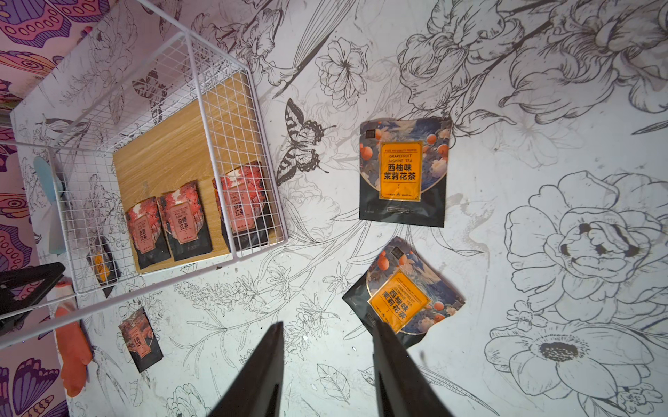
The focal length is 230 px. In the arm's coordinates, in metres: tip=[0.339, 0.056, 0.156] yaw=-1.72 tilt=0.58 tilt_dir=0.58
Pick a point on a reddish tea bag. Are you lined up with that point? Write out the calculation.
Reddish tea bag: pixel (142, 216)
Going straight down, the gripper lands at: (389, 253)
Error right in the picture ~ -0.364 m
Error up in the picture ~ 0.021 m
Picture right, in the arm's axes = (cos(yaw), sin(yaw)) = (cos(-1.72), sin(-1.72)) = (-0.149, -0.989)
Picture up, in the arm's axes = (-sin(yaw), cos(yaw)) = (0.989, -0.149)
Move = error right * picture right + error up * picture up = -0.364 * (-0.149, -0.989) + 0.021 * (0.989, -0.149) = (0.075, 0.357) m
New position = tip + move = (0.339, 0.056) + (0.075, 0.357) = (0.414, 0.413) m
Distance to move = sqrt(0.075**2 + 0.357**2) = 0.365 m
Lined up (within 0.02 m)? 0.365 >= 0.02, so no
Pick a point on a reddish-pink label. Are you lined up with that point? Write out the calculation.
Reddish-pink label: pixel (184, 229)
Going straight down, the gripper lands at: (389, 253)
Error right in the picture ~ -0.273 m
Error up in the picture ~ 0.007 m
Picture right, in the arm's axes = (cos(yaw), sin(yaw)) = (cos(-1.72), sin(-1.72)) = (-0.149, -0.989)
Picture up, in the arm's axes = (-sin(yaw), cos(yaw)) = (0.989, -0.149)
Move = error right * picture right + error up * picture up = -0.273 * (-0.149, -0.989) + 0.007 * (0.989, -0.149) = (0.048, 0.269) m
New position = tip + move = (0.339, 0.056) + (0.048, 0.269) = (0.387, 0.325) m
Distance to move = sqrt(0.048**2 + 0.269**2) = 0.273 m
Lined up (within 0.02 m)? 0.273 >= 0.02, so no
